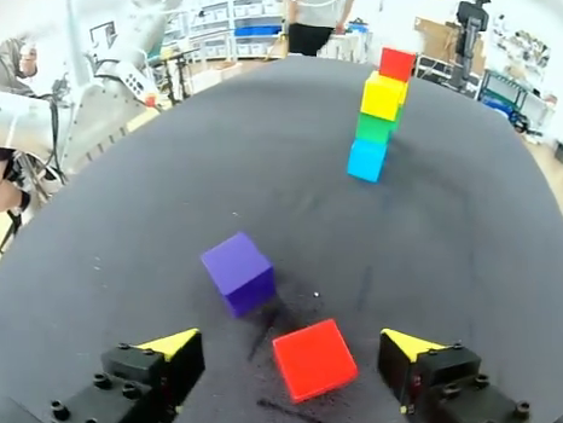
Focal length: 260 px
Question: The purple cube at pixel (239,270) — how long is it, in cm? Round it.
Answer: 4 cm

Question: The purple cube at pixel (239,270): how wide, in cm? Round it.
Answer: 3 cm

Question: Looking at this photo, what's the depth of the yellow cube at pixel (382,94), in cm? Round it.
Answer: 18 cm

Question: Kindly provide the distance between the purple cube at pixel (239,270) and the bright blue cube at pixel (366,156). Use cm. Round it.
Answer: 16 cm

